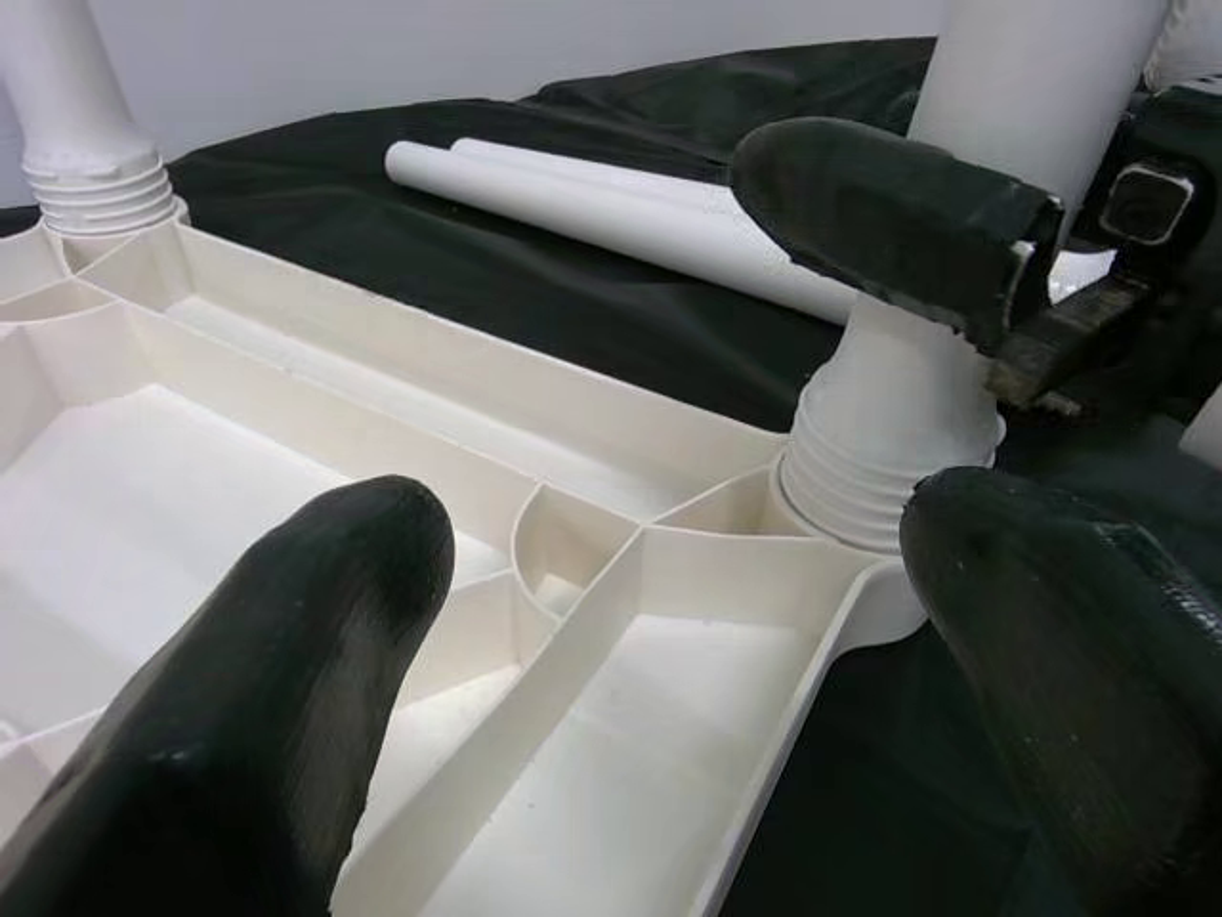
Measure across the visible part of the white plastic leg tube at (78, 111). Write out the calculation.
Real size ≈ 4.6 cm
Opposite edges: (25, 135), (121, 93)
Size in pixels = sqrt((121 - 25)^2 + (135 - 93)^2) = 105 px
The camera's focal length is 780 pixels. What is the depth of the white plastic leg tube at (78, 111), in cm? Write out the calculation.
Distance = focal length * real size / size in pixels = 780 * 4.6 / 105 = 34.2 cm
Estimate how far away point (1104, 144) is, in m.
0.138
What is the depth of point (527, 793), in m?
0.189
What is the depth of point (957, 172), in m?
0.125
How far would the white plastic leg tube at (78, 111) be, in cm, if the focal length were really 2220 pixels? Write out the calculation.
Distance = focal length * real size / size in pixels = 2220 * 4.6 / 105 = 97.3 cm
